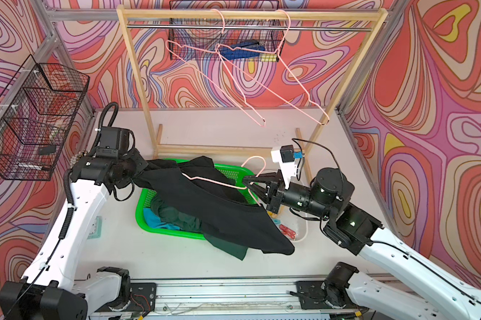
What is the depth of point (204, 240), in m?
0.761
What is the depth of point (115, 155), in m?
0.576
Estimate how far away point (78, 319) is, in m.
0.426
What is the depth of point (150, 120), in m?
0.916
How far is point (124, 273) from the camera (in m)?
0.662
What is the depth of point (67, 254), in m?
0.412
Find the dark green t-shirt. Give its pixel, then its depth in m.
(166, 214), 0.779 m
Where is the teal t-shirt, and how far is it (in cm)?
(154, 221), 80.0 cm
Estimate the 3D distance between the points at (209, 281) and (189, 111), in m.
0.737
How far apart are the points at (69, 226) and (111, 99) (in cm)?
87.4
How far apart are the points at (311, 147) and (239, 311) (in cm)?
59.4
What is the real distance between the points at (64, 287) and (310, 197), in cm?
48.6
